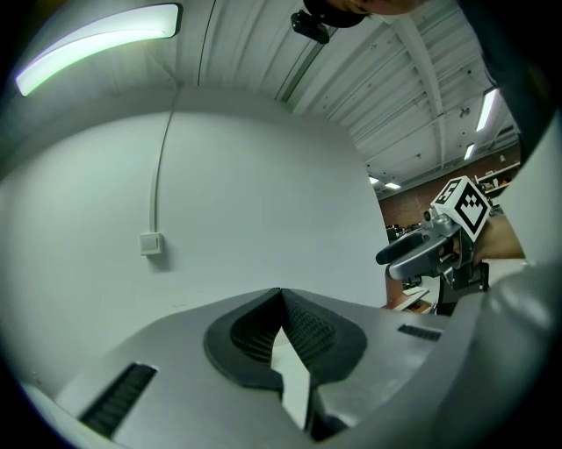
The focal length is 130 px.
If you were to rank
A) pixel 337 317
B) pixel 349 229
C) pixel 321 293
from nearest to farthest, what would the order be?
1. pixel 337 317
2. pixel 321 293
3. pixel 349 229

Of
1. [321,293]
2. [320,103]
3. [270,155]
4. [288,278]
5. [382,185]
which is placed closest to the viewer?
[288,278]

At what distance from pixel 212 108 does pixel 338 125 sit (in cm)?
159.0

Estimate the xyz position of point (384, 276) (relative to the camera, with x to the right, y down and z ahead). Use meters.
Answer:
(1.082, 0.554, 1.135)

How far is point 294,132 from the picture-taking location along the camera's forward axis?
39.53 inches

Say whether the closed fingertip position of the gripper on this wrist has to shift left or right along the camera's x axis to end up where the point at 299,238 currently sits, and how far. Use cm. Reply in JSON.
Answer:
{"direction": "right", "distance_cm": 9.5}

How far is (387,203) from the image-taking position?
493.7 centimetres

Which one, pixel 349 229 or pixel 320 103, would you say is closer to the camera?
pixel 349 229

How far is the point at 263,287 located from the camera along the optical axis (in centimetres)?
60.0

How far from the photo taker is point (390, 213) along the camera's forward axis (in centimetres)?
486.9

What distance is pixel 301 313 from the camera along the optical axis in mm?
78

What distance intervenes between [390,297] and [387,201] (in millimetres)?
5552

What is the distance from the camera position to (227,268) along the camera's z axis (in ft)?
1.810

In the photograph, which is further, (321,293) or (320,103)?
(320,103)

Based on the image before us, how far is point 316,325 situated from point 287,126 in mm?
1287

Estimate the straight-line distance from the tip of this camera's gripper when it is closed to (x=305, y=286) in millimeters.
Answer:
673

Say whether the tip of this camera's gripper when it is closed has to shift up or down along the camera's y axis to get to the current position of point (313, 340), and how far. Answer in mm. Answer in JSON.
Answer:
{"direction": "down", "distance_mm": 18}

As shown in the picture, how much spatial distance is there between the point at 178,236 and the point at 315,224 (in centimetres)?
75.6

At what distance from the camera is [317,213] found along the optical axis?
87.1cm

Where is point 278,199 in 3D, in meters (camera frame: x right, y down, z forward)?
(-0.013, -0.144, 0.760)

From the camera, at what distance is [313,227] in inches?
32.62

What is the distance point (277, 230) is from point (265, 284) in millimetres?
285

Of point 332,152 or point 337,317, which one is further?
point 332,152

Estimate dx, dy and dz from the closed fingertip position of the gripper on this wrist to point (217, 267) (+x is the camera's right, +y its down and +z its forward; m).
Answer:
(-0.288, 0.135, 0.424)

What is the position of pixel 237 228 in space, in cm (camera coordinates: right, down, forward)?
(-20.9, 2.1, 61.7)

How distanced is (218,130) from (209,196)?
1.568 ft

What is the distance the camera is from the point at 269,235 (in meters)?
0.680
